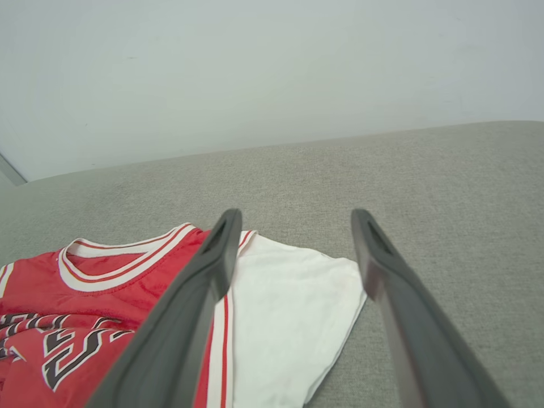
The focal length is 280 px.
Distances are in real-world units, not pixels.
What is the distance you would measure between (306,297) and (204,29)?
520 millimetres

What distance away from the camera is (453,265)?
0.221 m

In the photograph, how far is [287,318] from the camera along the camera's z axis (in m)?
0.221

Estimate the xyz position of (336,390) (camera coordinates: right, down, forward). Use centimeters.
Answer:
(4.3, 12.4, 18.0)

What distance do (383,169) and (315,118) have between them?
0.289 m

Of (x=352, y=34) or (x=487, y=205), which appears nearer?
(x=487, y=205)

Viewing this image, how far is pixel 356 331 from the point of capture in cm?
20.3

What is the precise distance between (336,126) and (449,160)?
0.300m

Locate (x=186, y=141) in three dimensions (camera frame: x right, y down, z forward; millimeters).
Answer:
(-205, -151, 682)

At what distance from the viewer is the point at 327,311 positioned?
216mm

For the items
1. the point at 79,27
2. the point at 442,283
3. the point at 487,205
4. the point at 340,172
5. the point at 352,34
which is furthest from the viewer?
the point at 79,27

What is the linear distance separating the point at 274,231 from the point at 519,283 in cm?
21.7

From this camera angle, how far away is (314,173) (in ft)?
1.203

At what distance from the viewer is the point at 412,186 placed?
11.94 inches

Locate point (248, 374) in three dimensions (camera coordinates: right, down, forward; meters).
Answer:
(-0.017, 0.121, 0.198)

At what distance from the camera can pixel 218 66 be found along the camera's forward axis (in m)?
0.556

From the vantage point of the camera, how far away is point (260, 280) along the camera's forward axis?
0.245 metres

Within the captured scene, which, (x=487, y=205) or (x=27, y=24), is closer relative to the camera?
(x=487, y=205)

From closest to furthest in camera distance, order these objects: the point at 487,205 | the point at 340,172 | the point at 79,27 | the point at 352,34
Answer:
the point at 487,205 → the point at 340,172 → the point at 352,34 → the point at 79,27

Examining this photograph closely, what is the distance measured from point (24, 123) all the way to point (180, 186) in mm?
621

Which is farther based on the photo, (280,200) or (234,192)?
(234,192)

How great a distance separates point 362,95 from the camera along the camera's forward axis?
0.543 meters

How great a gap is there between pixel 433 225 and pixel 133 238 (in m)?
0.335
